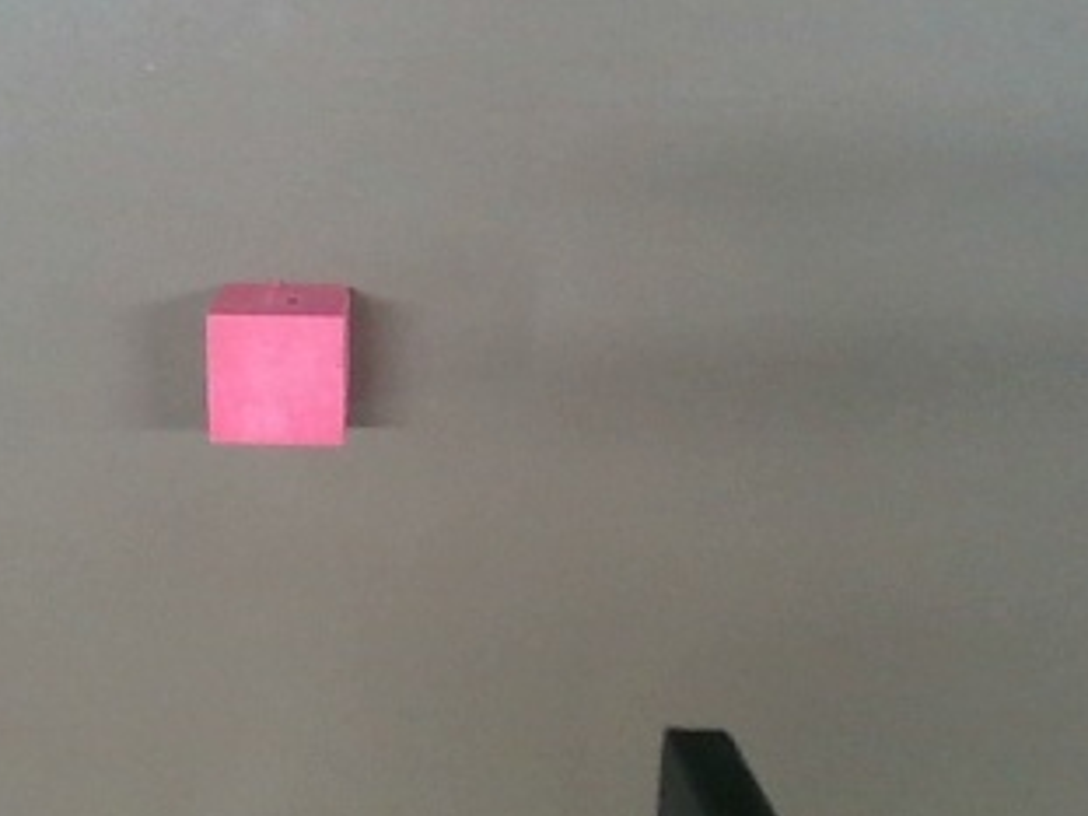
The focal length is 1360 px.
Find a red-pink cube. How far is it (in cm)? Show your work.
Location: (278, 337)
Opposite edges: (208, 364), (348, 364)
Span in pixels = 348 - 208 = 140 px
Physical span ~ 6.1 cm
Distance = focal length * physical span / span in pixels = 1360 * 6.1 / 140 = 59.3 cm
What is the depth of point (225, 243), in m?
0.639
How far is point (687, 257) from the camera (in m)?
0.635
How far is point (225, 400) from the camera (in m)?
0.595
